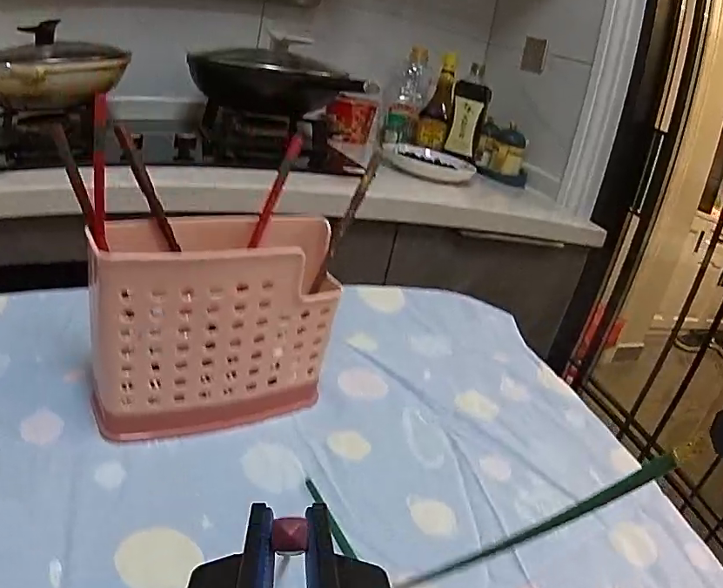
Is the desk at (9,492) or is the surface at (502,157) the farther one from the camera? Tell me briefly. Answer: The surface at (502,157) lies farther out.
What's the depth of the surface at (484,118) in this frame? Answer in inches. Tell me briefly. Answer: I'd say 48.5in.
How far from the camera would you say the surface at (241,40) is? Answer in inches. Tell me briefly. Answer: Roughly 46.6in from the viewpoint.
